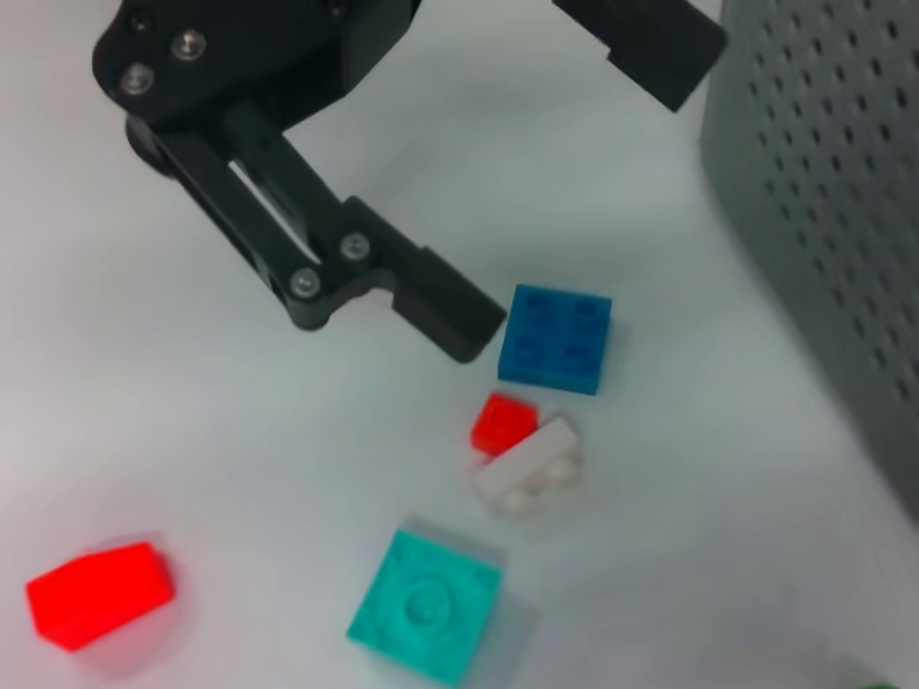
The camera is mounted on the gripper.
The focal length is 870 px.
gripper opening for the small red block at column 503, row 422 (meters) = 0.015
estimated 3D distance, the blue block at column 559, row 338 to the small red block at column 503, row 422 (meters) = 0.034
